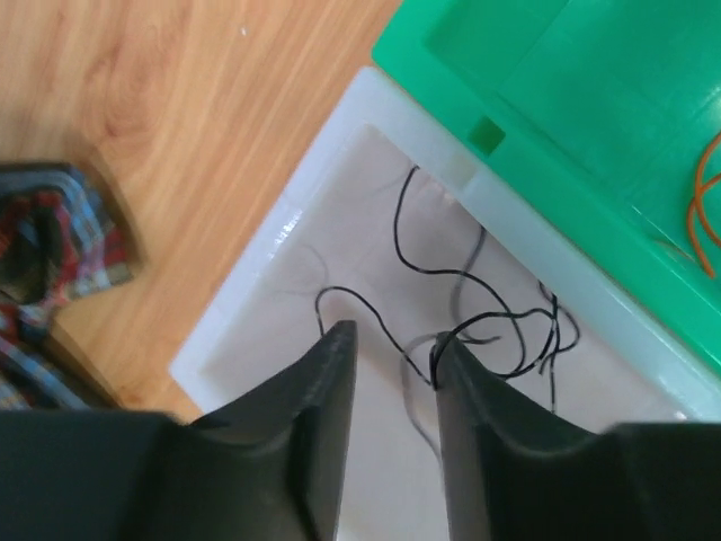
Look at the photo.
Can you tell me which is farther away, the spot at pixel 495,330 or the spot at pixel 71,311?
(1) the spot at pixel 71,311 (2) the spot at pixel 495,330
(1)

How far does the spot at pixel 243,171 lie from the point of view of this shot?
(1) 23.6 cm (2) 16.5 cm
(1)

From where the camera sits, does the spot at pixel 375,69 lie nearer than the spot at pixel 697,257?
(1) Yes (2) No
(1)

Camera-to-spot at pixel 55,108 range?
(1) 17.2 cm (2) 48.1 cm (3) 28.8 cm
(3)

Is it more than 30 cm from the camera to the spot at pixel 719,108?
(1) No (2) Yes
(1)

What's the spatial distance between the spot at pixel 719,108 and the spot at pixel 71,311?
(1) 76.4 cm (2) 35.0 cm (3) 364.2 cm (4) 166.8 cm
(2)

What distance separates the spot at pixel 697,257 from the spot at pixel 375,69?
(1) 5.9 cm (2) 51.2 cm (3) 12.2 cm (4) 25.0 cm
(3)

